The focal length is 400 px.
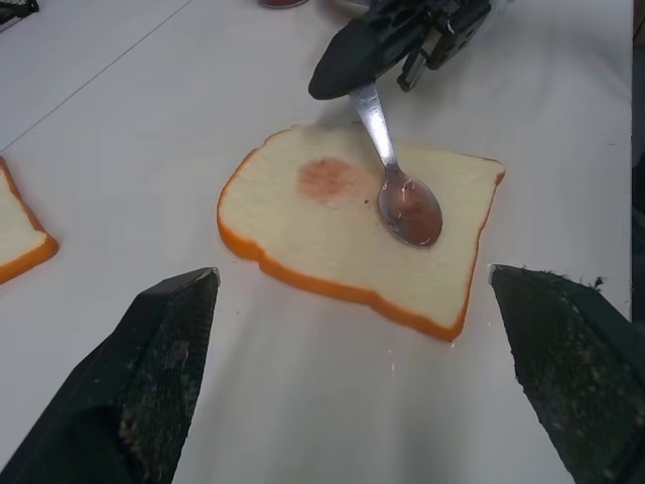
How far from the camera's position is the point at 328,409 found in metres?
0.16

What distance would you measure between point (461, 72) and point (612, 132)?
10.8 cm

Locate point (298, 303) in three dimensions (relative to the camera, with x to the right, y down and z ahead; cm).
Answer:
(-1.1, 2.8, 18.8)

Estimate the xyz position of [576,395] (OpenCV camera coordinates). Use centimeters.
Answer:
(4.5, 2.7, 6.9)

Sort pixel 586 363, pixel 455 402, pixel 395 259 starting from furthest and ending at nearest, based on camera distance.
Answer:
pixel 395 259, pixel 455 402, pixel 586 363

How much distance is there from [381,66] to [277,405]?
17.4 centimetres

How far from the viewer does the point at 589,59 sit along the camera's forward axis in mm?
291

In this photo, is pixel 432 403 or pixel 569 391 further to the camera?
pixel 432 403

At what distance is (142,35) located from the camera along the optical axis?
351 mm

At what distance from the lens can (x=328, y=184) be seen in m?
0.22

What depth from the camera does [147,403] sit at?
63mm

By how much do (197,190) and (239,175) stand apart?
1.26 inches

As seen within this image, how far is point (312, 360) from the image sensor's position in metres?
0.17

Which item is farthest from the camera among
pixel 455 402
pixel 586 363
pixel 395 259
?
pixel 395 259

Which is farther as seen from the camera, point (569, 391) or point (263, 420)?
point (263, 420)

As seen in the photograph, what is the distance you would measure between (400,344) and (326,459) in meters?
0.06

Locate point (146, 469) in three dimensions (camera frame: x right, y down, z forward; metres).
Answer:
(-0.028, 0.036, 0.062)

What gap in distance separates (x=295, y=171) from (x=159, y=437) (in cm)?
17.6

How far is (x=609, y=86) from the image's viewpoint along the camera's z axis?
0.27m

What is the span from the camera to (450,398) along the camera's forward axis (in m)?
0.16

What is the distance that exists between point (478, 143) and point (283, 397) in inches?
7.38

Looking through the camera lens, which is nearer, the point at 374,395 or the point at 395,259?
the point at 374,395

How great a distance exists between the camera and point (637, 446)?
0.06m
